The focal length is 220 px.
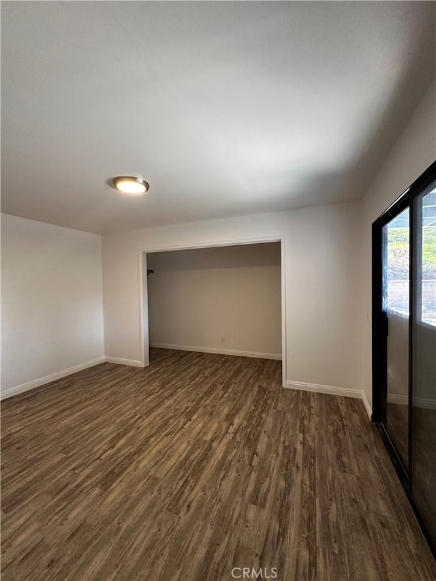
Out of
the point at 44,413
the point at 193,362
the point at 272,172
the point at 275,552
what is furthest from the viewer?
the point at 193,362

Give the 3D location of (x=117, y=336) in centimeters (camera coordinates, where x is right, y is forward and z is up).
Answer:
(-199, 432, -90)

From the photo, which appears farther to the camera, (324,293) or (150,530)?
(324,293)

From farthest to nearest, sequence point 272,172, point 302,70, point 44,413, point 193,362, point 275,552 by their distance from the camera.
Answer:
point 193,362 → point 44,413 → point 272,172 → point 275,552 → point 302,70

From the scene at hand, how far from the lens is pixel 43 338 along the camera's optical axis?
3469 mm

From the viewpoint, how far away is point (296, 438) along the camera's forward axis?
83.0 inches

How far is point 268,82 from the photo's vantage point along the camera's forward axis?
109 cm

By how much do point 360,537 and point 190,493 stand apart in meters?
1.06

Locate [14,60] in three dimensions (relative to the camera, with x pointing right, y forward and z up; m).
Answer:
(-0.90, 0.96, 1.02)

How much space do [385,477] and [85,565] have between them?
202cm

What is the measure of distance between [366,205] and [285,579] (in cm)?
315

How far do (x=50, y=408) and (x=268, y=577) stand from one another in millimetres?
2870

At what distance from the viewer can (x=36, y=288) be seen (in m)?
3.40

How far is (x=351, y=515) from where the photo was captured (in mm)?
1384

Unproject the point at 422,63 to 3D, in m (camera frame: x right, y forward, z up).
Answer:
(0.93, 0.99, 1.03)

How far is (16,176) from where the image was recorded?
2.00 metres

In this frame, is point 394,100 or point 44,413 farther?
point 44,413

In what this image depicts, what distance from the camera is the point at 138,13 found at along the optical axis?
0.80 m

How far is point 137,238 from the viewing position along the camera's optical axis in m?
4.06

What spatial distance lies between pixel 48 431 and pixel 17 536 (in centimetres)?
113

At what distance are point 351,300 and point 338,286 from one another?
0.76 ft

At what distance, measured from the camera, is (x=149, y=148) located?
5.29 ft

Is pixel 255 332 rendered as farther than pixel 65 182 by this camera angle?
Yes
